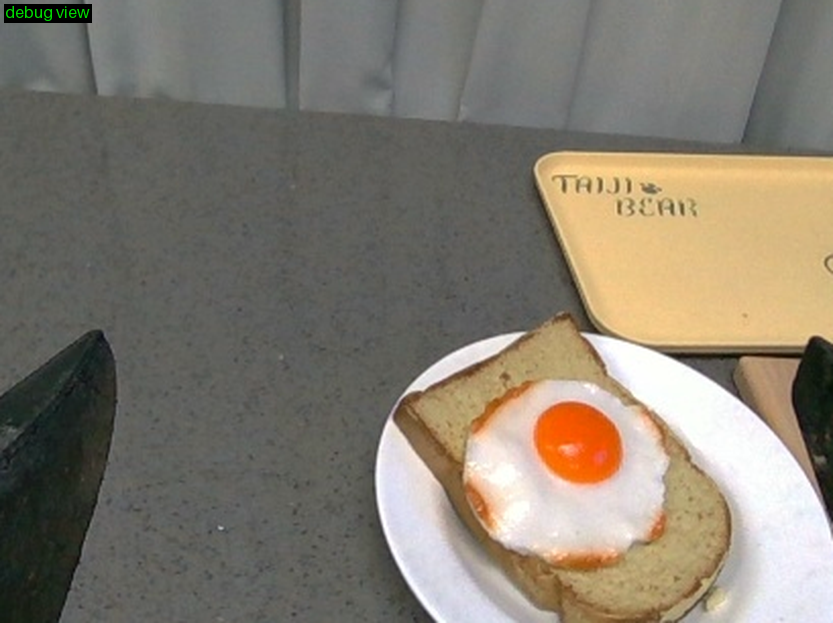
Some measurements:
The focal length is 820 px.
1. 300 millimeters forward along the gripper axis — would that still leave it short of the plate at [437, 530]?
Nope
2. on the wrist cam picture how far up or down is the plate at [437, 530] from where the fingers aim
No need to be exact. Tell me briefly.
You need 228 millimeters down.
